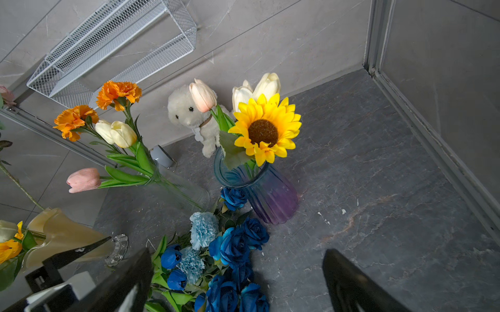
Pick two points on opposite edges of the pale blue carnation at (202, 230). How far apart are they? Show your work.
Actual span: about 6.6 cm
Edges: (190, 231), (218, 230)
Span in pixels = sqrt((218 - 190)^2 + (231 - 230)^2) = 28 px
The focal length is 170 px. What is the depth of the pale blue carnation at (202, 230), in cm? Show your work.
Distance from the camera = focal length * actual span / span in pixels = 170 * 6.6 / 28 = 40.1 cm
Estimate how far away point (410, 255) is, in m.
0.295
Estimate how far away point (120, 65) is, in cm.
53.1
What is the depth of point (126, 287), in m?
0.070
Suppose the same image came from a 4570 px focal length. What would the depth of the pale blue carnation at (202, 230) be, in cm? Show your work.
Distance from the camera = focal length * actual span / span in pixels = 4570 * 6.6 / 28 = 1077.2 cm
